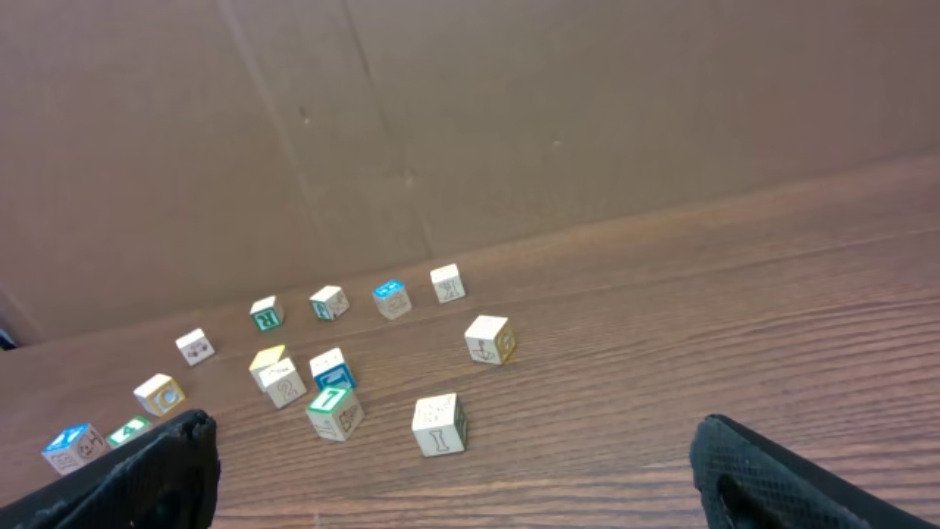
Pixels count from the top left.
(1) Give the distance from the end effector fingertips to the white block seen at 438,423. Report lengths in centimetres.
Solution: 24.4
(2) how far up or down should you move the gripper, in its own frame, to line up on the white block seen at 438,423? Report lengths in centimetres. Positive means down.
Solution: 16.5
